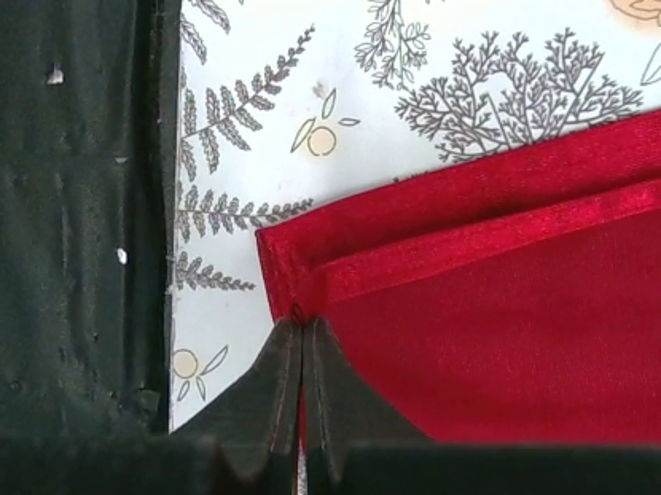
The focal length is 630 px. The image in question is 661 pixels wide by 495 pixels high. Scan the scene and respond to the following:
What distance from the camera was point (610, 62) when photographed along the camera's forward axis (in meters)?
0.153

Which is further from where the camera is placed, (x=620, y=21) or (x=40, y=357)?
(x=40, y=357)

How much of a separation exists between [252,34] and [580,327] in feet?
0.372

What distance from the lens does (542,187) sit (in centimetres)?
15.8

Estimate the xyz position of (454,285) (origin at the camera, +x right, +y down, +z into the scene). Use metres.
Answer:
(0.032, 0.010, 0.163)

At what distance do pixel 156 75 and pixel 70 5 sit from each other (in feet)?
0.094

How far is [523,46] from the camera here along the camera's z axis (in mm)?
154

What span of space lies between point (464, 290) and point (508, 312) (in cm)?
1.3

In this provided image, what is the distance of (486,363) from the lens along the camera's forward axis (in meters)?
0.167

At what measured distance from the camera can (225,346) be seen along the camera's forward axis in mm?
174

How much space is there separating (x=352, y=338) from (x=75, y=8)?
112 mm

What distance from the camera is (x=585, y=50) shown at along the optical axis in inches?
6.03

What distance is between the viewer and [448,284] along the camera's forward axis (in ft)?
0.534

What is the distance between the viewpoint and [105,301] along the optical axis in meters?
0.175

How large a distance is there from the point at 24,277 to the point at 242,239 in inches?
2.56

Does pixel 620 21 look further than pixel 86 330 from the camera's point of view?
No

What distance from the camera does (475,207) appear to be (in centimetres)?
15.9

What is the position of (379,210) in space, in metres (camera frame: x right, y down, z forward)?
(0.012, -0.009, 0.160)

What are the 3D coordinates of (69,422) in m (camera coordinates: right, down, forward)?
(-0.078, 0.052, 0.183)

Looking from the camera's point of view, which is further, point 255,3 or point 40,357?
point 40,357
